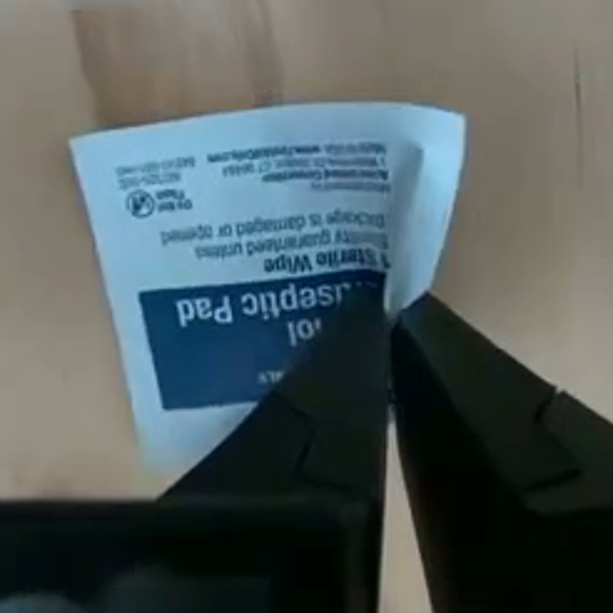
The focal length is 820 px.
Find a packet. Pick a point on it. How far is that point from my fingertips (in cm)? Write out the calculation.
Where the fingertips would meet: at (403, 333), depth ≈ 10.9 cm
Packet: at (272, 210), depth ≈ 10.8 cm
Ahead = object depth - fingertip depth = 10.8 - 10.9 = -0.1 cm
Right of the fingertips ≈ -1.7 cm
Down from the fingertips ≈ -1.6 cm
Straight-line distance = √(ahead² + right² + down²) = √((-0.1)² + (-1.7)² + (-1.6)²) = 2.3 cm
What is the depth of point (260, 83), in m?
0.102
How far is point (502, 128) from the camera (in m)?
0.103
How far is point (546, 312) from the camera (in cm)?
11.0
